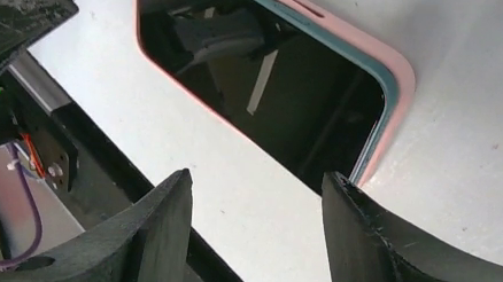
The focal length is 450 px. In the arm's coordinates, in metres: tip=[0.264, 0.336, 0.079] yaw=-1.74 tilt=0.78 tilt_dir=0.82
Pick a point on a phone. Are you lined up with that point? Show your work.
Phone: at (316, 89)
Going straight down, the gripper lands at: (339, 121)
Offset right in the picture ≈ -0.012 m
Offset up in the picture ≈ 0.011 m
Picture right, in the arm's axes = (cos(yaw), sin(yaw)) = (cos(-1.74), sin(-1.74)) = (-0.168, -0.986)
Picture up, in the arm's axes = (-sin(yaw), cos(yaw)) = (0.986, -0.168)
Move = offset right × picture right + offset up × picture up = -0.012 × (-0.168, -0.986) + 0.011 × (0.986, -0.168) = (0.013, 0.010) m
Goal = tip + move = (0.264, 0.336) + (0.013, 0.010) = (0.277, 0.346) m
Distance to move = √(0.013² + 0.010²) = 0.016 m
Lined up (within 0.02 m)? 0.016 < 0.02, so yes
